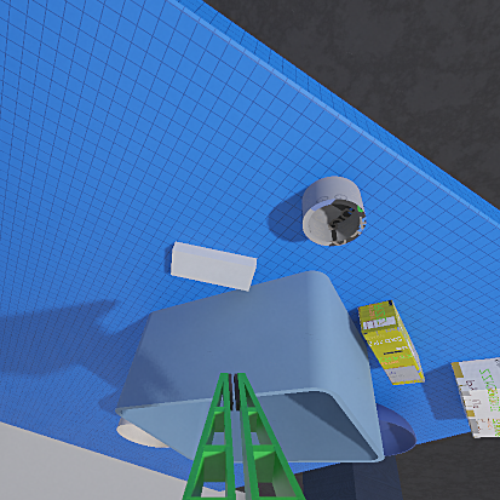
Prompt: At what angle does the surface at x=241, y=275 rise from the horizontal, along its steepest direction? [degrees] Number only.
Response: 0

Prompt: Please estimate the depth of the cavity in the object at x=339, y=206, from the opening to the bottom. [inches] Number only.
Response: 0.7

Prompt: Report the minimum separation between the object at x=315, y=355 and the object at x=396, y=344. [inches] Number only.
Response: 0.4

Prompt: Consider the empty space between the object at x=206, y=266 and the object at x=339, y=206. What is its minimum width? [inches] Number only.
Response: 2.1

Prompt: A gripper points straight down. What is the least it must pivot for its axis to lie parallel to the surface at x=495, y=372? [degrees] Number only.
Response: 0

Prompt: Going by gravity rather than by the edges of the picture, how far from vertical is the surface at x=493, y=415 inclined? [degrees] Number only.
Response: 90

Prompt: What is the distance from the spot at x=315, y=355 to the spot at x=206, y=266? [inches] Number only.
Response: 3.9

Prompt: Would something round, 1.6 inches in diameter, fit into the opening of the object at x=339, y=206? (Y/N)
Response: N.

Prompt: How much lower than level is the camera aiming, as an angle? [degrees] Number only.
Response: 46

